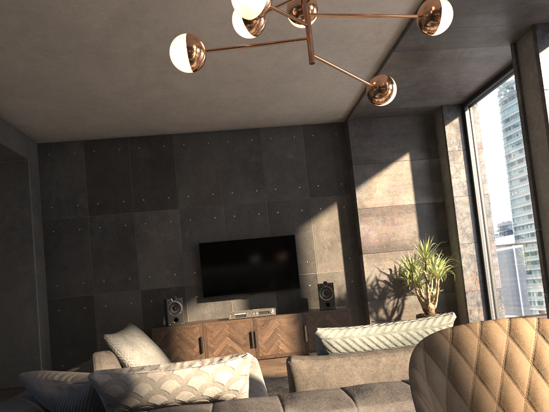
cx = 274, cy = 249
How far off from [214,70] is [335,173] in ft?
8.04

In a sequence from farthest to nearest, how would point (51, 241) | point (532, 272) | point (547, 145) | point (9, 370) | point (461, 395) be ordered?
1. point (51, 241)
2. point (9, 370)
3. point (532, 272)
4. point (547, 145)
5. point (461, 395)

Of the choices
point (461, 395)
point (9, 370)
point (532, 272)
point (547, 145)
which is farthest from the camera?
point (9, 370)

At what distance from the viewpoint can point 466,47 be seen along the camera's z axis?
4533 millimetres

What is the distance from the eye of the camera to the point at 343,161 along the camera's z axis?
6.49m

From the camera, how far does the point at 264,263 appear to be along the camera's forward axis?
6.21 m

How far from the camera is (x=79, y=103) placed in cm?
508

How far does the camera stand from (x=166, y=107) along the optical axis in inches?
213

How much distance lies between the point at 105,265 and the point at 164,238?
2.68ft

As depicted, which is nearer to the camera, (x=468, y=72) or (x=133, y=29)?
(x=133, y=29)

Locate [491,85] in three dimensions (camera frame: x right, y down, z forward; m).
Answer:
(2.48, -1.88, 5.41)

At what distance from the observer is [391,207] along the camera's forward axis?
20.6 feet

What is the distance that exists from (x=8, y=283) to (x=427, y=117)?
578 cm

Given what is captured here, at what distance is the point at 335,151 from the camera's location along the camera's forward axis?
21.3ft

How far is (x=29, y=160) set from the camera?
5.88 metres

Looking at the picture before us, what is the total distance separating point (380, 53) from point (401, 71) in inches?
17.3

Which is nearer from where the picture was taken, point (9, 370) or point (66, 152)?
point (9, 370)

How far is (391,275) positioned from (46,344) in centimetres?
447

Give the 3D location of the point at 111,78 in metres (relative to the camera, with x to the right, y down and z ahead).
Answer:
(-1.57, -1.65, 4.57)

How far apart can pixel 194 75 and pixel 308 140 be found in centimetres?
220

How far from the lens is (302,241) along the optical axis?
6.36 m

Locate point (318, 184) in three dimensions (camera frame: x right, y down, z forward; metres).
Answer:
(0.59, -0.88, 6.43)

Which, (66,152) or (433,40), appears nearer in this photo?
(433,40)
